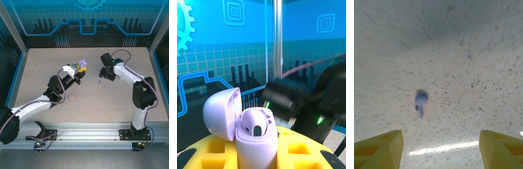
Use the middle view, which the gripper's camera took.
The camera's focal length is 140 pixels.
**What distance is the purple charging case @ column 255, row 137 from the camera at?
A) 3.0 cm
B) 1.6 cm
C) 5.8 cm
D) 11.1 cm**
C)

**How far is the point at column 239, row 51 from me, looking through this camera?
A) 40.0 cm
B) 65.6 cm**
B)

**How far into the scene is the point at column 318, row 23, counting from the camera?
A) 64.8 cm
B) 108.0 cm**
A)

